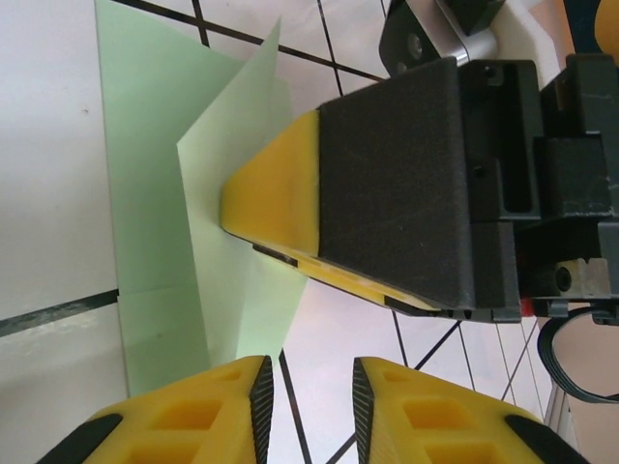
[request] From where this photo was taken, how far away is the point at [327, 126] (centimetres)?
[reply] From the viewpoint of this photo, the point at [327, 126] is 9.2 cm away.
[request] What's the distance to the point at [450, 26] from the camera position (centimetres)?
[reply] From where the picture was taken, the point at [450, 26] is about 13.3 cm away.
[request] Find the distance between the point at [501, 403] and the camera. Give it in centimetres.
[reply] The depth of the point at [501, 403] is 6.7 cm.
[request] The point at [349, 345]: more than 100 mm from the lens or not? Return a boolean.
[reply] True
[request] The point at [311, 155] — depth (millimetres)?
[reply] The point at [311, 155] appears at a camera distance of 91 mm.
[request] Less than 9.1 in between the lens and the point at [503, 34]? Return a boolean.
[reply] True
